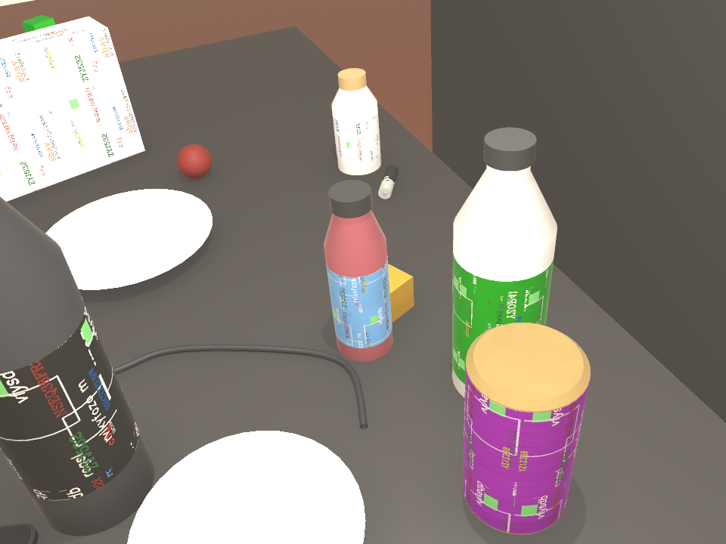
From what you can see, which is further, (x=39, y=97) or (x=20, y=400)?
(x=39, y=97)

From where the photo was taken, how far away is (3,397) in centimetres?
35.7

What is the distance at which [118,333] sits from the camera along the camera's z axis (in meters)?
0.59

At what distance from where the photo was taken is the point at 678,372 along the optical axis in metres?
0.93

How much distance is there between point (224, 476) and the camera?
17.75 inches

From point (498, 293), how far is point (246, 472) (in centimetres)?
20.4

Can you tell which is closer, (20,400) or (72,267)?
(20,400)

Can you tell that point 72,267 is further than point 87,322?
Yes

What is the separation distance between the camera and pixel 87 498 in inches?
16.48

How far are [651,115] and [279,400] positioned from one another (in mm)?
601

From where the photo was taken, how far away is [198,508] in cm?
43.8

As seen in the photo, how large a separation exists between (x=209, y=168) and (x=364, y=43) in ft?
8.82

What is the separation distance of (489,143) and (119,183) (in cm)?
54.6

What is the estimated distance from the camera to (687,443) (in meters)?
0.46

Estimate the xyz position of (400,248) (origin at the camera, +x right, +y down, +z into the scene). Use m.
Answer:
(0.036, -0.022, 0.659)

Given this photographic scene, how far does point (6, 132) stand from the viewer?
0.76 m

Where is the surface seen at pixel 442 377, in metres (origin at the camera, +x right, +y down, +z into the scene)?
(0.061, 0.081, 0.524)
